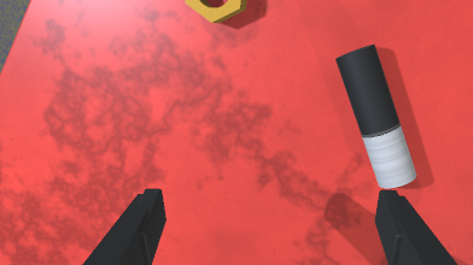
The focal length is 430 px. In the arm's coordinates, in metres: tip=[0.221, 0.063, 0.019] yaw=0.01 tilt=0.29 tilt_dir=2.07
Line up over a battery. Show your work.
Battery: at (377, 117)
Where the gripper would land: (291, 148)
Error right in the image ≈ 0.040 m
Error up in the image ≈ 0.021 m
Image right, in the arm's axes = (cos(yaw), sin(yaw)) = (cos(0.01), sin(0.01)) = (1.000, 0.010)
Image up, in the arm's axes = (-sin(yaw), cos(yaw)) = (-0.010, 1.000)
Move = error right × image right + error up × image up = 0.040 × (1.000, 0.010) + 0.021 × (-0.010, 1.000) = (0.040, 0.021) m
Goal = tip + move = (0.221, 0.063) + (0.040, 0.021) = (0.261, 0.084) m
Distance to move = √(0.040² + 0.021²) = 0.045 m
Lined up to begin with (within 0.02 m)? 0.045 ≥ 0.02, so no
